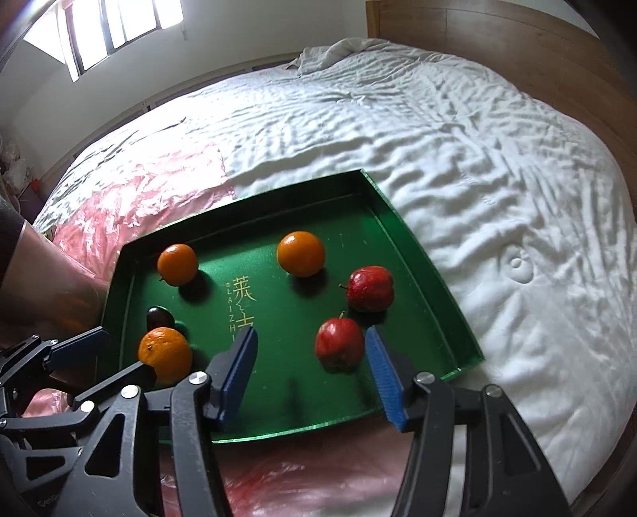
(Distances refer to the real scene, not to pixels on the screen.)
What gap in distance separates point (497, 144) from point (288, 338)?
46.0cm

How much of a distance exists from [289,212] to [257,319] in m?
0.124

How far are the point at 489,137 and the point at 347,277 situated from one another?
1.336ft

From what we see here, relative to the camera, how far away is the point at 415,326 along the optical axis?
0.172 m

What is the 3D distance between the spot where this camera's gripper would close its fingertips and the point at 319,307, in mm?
63

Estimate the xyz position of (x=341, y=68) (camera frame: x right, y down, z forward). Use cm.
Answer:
(10.9, -73.5, 68.2)

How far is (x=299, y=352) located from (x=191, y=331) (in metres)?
0.098

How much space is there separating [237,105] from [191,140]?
0.202 meters

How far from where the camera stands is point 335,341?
148 mm

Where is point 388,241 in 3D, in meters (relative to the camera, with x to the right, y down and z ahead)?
(0.073, -0.024, 0.224)

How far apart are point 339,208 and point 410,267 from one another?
0.332ft

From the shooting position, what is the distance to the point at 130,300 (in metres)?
0.217

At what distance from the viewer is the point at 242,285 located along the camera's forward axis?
0.212m

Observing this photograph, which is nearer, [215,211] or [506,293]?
[506,293]

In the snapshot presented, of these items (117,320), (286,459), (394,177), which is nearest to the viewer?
(286,459)

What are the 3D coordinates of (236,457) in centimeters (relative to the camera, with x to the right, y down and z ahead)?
(-4.9, 12.3, 11.7)

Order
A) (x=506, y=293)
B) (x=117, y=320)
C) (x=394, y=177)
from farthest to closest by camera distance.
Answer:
(x=394, y=177) > (x=117, y=320) > (x=506, y=293)

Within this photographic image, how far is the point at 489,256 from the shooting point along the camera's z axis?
18.8 centimetres

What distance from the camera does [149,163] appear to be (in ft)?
1.272

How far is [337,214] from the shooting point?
25.2 centimetres

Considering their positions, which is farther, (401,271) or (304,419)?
(401,271)

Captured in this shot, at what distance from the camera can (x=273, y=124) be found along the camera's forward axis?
41.4 cm

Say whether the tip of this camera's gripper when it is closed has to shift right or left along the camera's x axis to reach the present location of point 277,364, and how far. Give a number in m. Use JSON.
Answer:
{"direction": "left", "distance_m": 0.026}

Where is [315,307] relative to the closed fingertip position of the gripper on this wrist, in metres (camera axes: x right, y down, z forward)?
(0.002, -0.005, 0.063)

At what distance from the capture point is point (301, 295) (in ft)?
0.656

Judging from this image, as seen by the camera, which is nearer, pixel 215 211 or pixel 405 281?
pixel 405 281

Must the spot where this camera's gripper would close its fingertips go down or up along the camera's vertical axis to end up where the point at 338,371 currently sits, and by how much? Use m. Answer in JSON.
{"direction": "down", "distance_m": 0.037}
